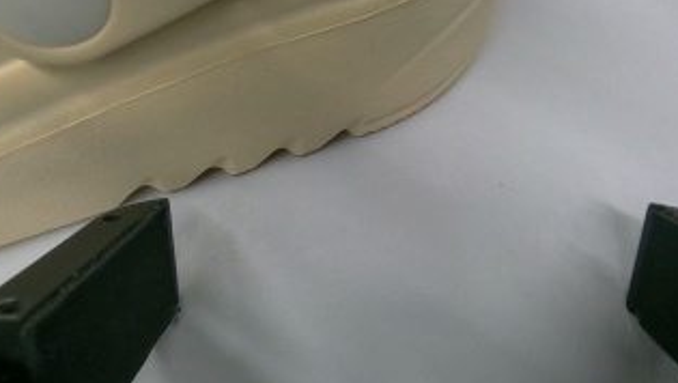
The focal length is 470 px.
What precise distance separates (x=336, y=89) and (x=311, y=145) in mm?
18

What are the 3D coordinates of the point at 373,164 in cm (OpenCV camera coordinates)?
(0.9, -0.7, 11.5)

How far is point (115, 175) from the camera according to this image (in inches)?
4.00

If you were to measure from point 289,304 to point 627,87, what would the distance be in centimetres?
10.3

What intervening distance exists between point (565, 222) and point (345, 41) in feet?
0.21

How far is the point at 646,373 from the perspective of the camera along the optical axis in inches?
3.58

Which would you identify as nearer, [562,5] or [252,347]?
[252,347]

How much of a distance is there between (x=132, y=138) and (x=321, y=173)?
43 millimetres

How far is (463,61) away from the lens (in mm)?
119

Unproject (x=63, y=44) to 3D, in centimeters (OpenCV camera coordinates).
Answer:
(-4.1, -2.2, 7.0)

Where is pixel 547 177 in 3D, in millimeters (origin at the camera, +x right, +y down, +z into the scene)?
(50, -3, 110)

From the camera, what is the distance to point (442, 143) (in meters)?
0.12

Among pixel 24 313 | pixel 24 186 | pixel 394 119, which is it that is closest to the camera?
pixel 24 313

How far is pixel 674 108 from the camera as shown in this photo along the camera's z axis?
11.6 cm

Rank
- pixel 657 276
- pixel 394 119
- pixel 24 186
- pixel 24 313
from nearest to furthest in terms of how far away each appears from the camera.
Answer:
pixel 24 313 < pixel 657 276 < pixel 24 186 < pixel 394 119

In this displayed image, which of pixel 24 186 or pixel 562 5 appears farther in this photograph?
pixel 562 5

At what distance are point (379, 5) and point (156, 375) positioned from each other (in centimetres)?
7.9

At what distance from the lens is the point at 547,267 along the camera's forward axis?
0.10m

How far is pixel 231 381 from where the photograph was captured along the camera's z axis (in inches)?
3.77

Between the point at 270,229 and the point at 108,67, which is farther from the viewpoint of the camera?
the point at 270,229

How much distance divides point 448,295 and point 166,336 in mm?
57

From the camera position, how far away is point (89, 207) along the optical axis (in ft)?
0.31

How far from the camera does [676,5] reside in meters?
0.13
